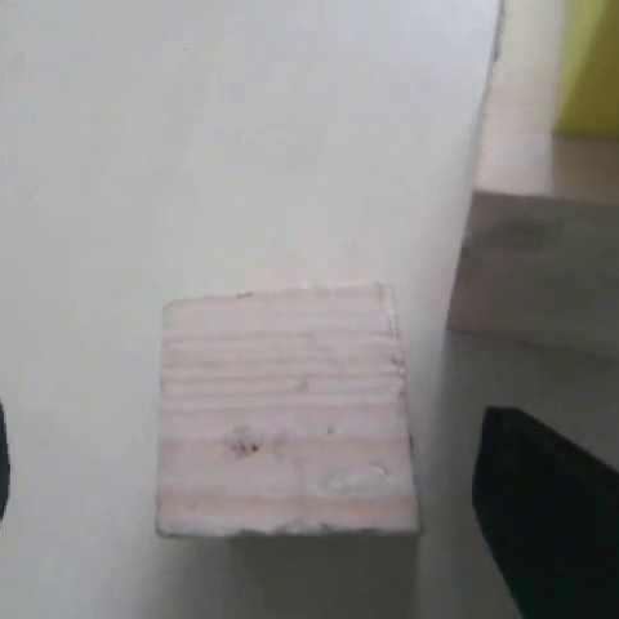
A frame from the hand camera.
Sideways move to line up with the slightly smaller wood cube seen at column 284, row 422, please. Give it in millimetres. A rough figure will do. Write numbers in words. six millimetres to the right
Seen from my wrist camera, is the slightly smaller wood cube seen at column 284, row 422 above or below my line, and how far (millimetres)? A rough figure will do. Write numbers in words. three millimetres up
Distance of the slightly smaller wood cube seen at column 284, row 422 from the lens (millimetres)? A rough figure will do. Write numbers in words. one hundred twenty-three millimetres
